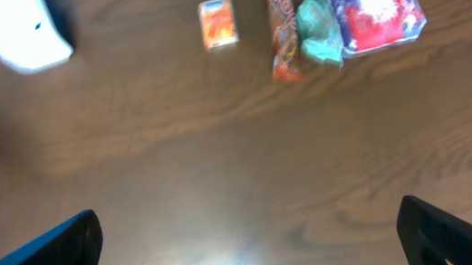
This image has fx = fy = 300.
| estimated width of the orange box | 54 mm |
| camera depth of the orange box | 478 mm |
